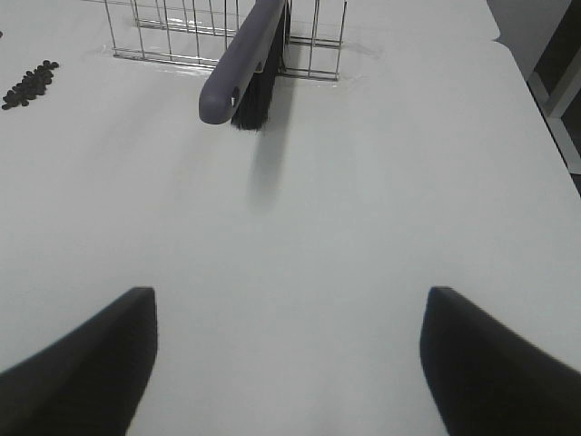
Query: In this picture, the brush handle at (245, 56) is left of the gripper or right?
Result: left
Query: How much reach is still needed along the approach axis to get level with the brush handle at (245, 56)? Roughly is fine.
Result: 0.32 metres
